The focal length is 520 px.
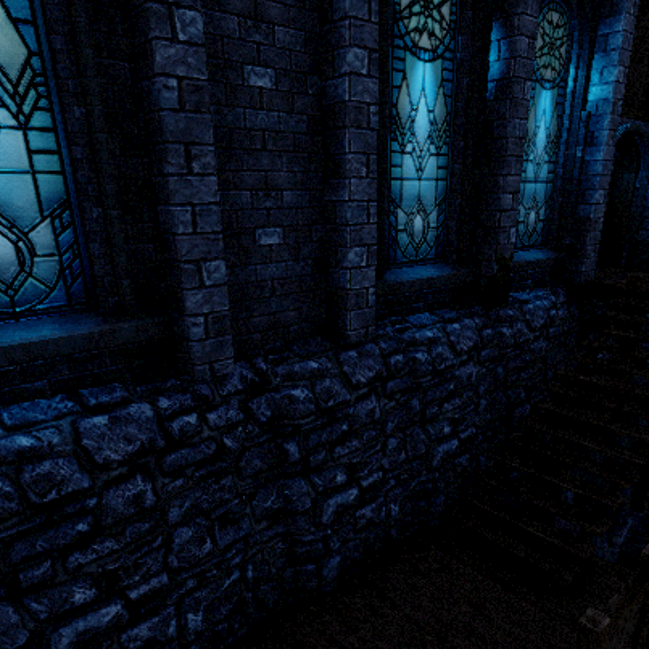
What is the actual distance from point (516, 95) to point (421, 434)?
15.9 feet

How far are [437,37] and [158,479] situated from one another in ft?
20.6

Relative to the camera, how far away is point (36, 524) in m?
4.08

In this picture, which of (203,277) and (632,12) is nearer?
(203,277)

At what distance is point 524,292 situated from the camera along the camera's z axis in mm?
9416

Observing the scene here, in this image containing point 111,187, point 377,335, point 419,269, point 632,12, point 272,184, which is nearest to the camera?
point 111,187

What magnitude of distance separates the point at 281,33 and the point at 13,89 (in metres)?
2.54

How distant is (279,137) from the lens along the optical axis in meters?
5.74

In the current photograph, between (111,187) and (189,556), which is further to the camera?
(189,556)

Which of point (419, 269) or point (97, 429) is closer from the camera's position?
point (97, 429)

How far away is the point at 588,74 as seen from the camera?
936 centimetres

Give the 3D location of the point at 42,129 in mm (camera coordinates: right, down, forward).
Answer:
(-2217, -1497, 4470)

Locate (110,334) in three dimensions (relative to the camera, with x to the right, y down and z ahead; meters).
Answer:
(-1.91, 0.12, 4.76)

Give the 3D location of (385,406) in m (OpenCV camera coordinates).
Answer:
(0.81, 1.09, 6.59)

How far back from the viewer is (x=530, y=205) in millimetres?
9125

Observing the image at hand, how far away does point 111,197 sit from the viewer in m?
4.68

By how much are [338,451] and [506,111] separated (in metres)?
5.26

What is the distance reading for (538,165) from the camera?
9.05 metres

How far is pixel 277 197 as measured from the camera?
5.84m

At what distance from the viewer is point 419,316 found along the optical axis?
758 cm

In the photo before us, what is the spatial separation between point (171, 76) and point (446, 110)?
4.15 metres

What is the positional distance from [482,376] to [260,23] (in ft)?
17.5

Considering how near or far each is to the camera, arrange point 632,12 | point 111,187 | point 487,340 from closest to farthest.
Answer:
1. point 111,187
2. point 487,340
3. point 632,12
